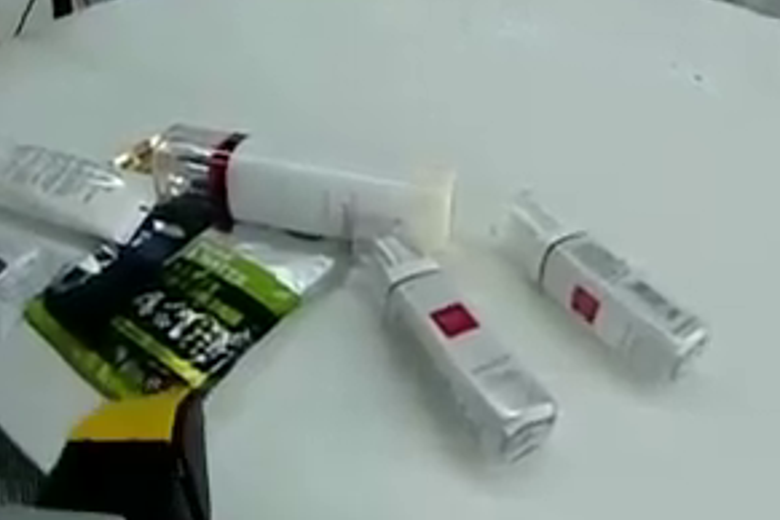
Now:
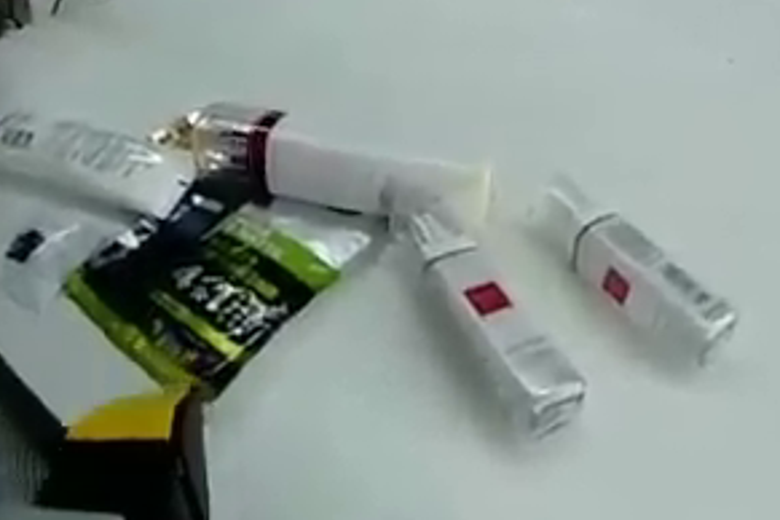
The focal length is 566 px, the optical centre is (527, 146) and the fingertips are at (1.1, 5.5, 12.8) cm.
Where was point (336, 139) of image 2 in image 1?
[298, 160]
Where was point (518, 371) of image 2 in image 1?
[487, 393]
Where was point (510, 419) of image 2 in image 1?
[480, 442]
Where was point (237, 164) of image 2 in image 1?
[198, 189]
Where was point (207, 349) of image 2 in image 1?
[170, 377]
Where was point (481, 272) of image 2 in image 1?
[446, 293]
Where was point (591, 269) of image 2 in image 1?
[557, 288]
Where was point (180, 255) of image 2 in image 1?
[142, 282]
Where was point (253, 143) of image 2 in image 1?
[214, 167]
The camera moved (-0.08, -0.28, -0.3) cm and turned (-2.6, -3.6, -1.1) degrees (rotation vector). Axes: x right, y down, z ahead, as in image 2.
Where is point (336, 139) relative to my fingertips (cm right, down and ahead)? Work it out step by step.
In image 1: (298, 160)
Lens distortion: small
Without the rotation = (298, 160) rotated by (2.6, 3.6, 1.1) degrees = (338, 130)
Disparity in y = 130 − 139 = -9 px, too small to triangulate
Depth by eye ≈ 27.5 cm
Right of the camera ≈ -9.7 cm
Down from the camera ≈ -0.3 cm
From the fingertips = (right, down, depth) − fingertips = (-9.7, -0.3, 27.5) − (1.1, 5.5, 12.8) = (-10.8, -5.8, 14.7) cm
Between the fingers? no
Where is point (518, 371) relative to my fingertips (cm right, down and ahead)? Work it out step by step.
In image 1: (487, 393)
Lens distortion: too large to triangulate
Depth by eye ≈ 18.7 cm
Right of the camera ≈ -0.3 cm
Down from the camera ≈ 7.9 cm
From the fingertips = (right, down, depth) − fingertips = (-0.3, 7.9, 18.7) − (1.1, 5.5, 12.8) = (-1.4, 2.4, 5.9) cm
Between the fingers? no
